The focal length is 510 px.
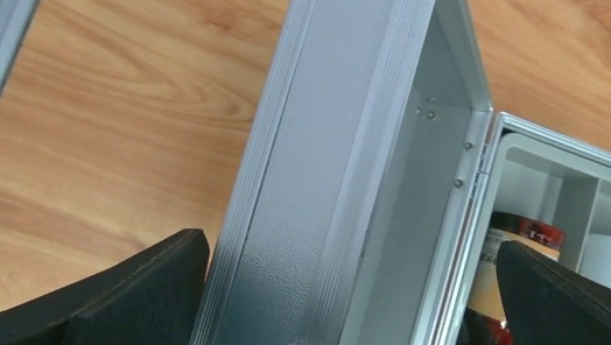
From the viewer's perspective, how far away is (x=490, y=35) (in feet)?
1.302

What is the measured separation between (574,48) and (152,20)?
13.30 inches

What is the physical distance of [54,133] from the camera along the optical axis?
0.344 metres

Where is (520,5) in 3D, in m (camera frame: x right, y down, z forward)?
(0.178, -0.139, 0.402)

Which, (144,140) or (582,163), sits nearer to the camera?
(582,163)

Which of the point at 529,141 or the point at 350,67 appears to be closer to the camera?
the point at 350,67

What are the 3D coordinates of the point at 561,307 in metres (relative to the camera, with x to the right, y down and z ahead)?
(0.051, 0.027, 0.096)

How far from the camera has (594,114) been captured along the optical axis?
0.412m

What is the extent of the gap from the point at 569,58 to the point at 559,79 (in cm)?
2.1

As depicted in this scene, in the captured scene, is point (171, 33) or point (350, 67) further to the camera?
point (171, 33)

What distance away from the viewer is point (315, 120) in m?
0.140

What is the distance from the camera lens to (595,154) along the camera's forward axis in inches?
11.02

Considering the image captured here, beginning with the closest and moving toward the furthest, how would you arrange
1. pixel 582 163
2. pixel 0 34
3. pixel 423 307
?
pixel 423 307, pixel 582 163, pixel 0 34

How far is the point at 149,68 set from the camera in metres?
0.354

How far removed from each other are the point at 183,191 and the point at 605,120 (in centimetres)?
35.4

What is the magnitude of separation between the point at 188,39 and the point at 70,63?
0.077 m

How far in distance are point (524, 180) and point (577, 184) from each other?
32 mm

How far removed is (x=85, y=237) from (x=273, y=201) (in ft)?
0.822

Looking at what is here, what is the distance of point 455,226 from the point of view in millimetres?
262

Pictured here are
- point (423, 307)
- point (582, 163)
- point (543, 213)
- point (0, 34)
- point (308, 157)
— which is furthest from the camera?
point (0, 34)

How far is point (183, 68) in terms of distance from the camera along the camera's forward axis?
358 mm

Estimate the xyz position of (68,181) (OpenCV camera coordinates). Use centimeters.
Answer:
(-15.5, 0.6, 34.5)

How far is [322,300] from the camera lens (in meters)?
0.131
